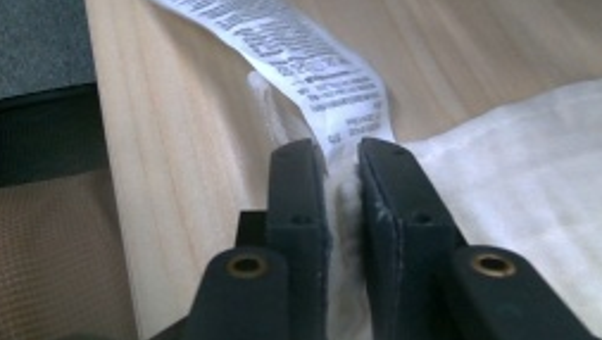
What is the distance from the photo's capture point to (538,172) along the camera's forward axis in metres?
0.12

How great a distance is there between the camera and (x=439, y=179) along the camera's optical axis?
0.346 feet

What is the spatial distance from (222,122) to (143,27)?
40 millimetres

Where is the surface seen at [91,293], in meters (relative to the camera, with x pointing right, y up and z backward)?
(-0.078, -0.046, -0.192)

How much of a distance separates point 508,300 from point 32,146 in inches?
11.67

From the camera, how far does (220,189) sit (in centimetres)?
11.9

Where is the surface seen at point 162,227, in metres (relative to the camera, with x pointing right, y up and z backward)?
(-0.031, -0.013, -0.115)

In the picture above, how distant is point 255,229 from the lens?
3.23 inches

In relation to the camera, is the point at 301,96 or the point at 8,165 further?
the point at 8,165

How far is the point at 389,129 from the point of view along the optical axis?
0.11 metres

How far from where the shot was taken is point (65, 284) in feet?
0.64

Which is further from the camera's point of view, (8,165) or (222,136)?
(8,165)

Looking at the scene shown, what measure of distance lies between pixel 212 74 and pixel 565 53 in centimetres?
9.2

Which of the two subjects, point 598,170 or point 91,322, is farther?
point 91,322

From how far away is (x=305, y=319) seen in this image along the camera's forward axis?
0.07 metres

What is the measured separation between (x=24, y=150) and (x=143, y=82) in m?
0.20

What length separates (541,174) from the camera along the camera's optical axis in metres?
0.12

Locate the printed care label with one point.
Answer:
(272, 34)
